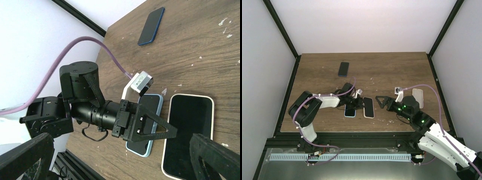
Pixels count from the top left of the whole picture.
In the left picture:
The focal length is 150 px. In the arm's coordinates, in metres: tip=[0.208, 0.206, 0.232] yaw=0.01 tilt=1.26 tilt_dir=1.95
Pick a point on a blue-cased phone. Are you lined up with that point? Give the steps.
Blue-cased phone: pixel (154, 101)
Where the gripper would land if lowered straight down: (236, 175)
Gap right in the picture ≈ -0.102 m
Gap up in the picture ≈ 0.167 m
Picture right, in the arm's axes = (cos(yaw), sin(yaw)) = (cos(0.01), sin(0.01)) = (1.000, 0.010)
Picture up, in the arm's axes = (-sin(yaw), cos(yaw)) = (-0.010, 1.000)
Move = gap right × picture right + gap up × picture up = -0.102 × (1.000, 0.010) + 0.167 × (-0.010, 1.000) = (-0.104, 0.166) m
Target = tip + move = (0.208, 0.206) + (-0.104, 0.166) = (0.104, 0.372) m
Length of the move = √((-0.104)² + 0.166²) = 0.196 m
Lined up (within 0.02 m)? 0.196 ≥ 0.02, so no
